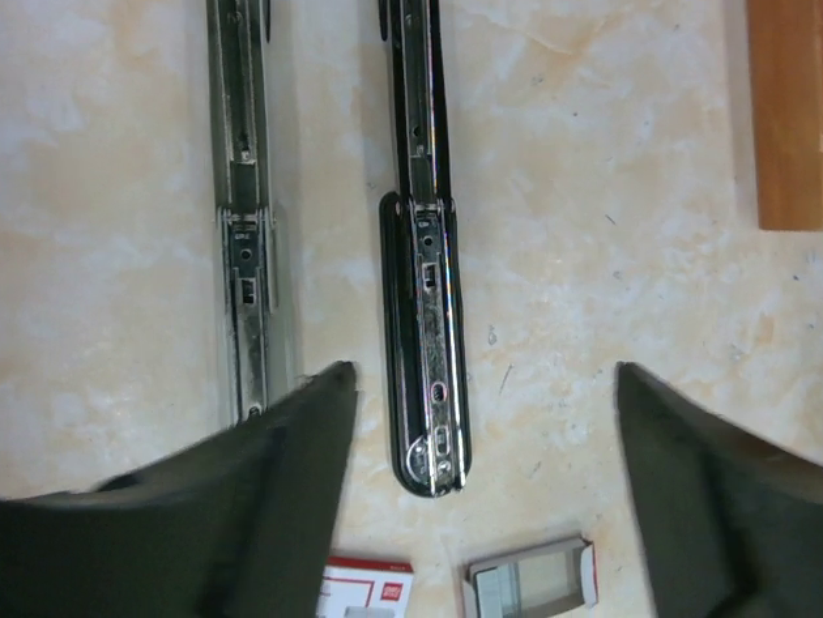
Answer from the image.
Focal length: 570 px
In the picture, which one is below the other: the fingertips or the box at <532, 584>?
In the picture, the box at <532, 584> is below the fingertips.
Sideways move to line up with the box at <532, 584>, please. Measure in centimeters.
The lateral move that lines the hand up with the box at <532, 584> is 2.7 centimeters to the right.
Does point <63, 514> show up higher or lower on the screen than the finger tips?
Point <63, 514> is lower in the picture.
